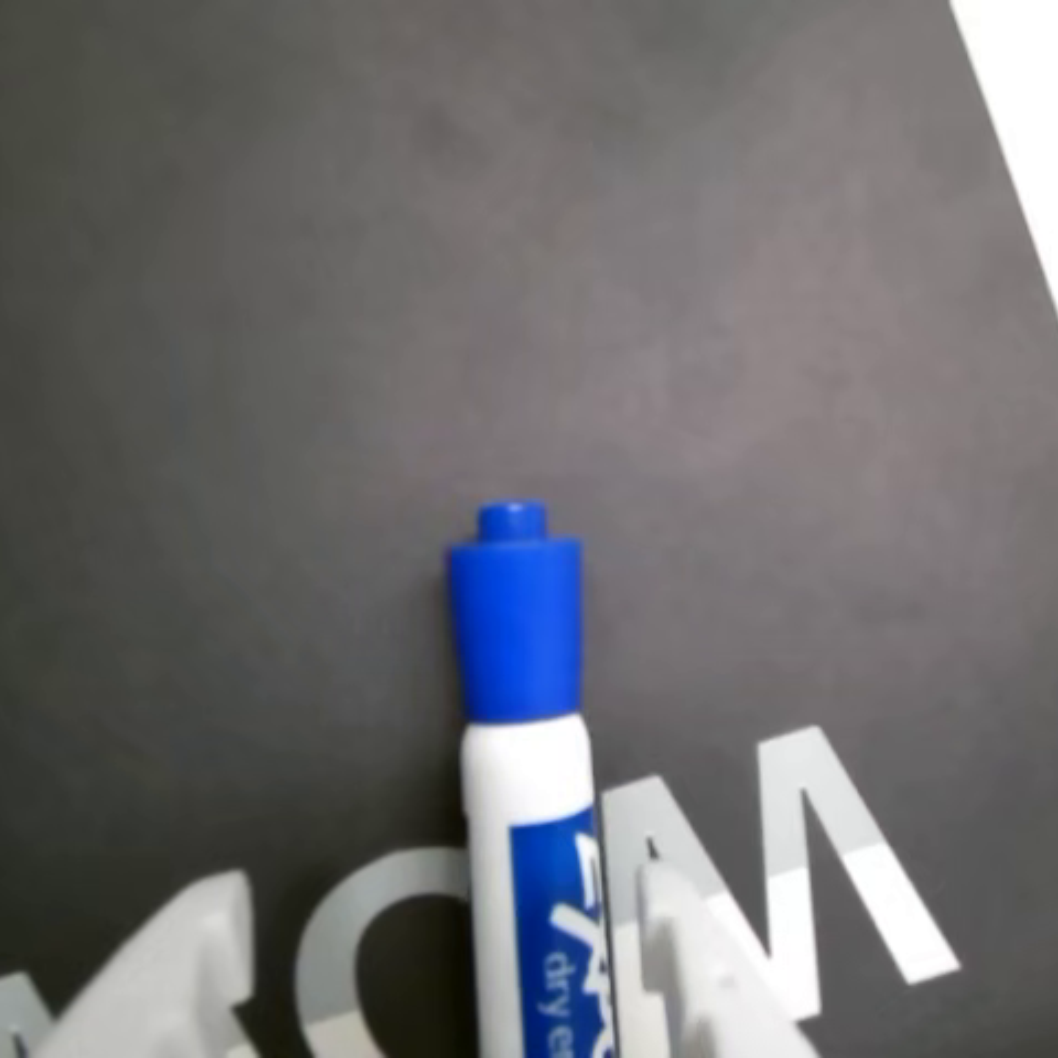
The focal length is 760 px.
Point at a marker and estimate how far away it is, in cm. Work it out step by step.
Pixel: (516, 607)
Opposite edges: (463, 785), (592, 776)
Span in the image = sqrt((592 - 463)^2 + (785 - 776)^2) = 129 px
Real span ≈ 1.6 cm
Depth = focal length * real span / span in the image = 760 * 1.6 / 129 = 9.4 cm
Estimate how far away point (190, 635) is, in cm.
11.0
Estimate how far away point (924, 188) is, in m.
0.114
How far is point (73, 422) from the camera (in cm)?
11.0
